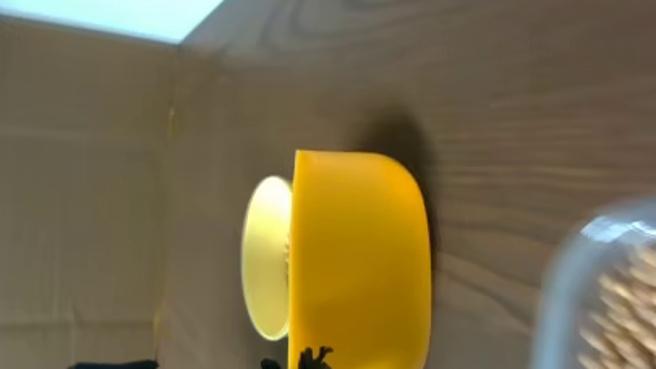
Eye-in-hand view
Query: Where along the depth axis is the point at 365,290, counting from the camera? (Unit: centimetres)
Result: 11.5
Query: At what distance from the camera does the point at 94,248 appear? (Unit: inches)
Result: 41.3
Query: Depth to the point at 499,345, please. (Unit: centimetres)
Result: 29.9
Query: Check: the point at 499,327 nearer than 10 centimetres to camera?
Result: no
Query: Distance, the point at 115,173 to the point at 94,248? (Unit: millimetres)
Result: 162
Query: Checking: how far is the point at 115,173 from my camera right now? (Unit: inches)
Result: 41.9
